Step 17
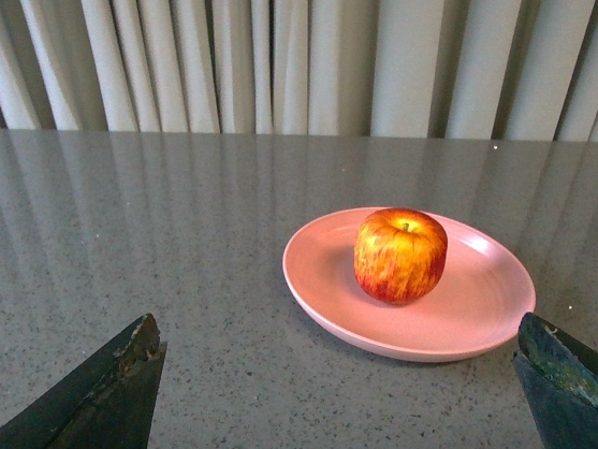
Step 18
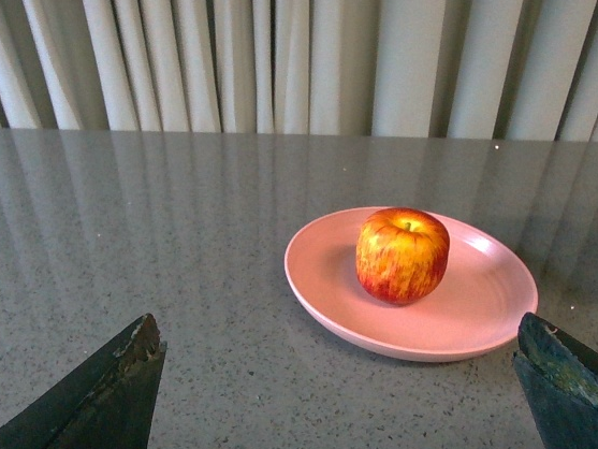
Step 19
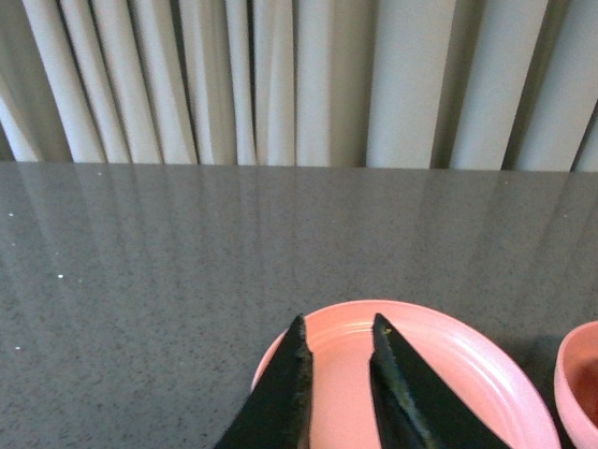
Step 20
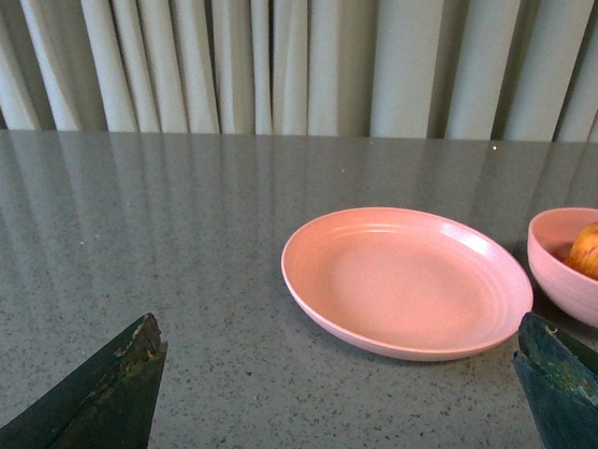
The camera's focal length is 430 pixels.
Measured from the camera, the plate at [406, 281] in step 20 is 14.4 inches away.
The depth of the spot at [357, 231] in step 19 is 20.7 inches.
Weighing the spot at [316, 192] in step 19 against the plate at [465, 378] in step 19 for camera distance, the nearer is the plate at [465, 378] in step 19.
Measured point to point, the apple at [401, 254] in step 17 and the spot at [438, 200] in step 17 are 9.8 inches apart.
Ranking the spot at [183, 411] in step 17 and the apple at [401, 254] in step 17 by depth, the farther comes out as the apple at [401, 254] in step 17.
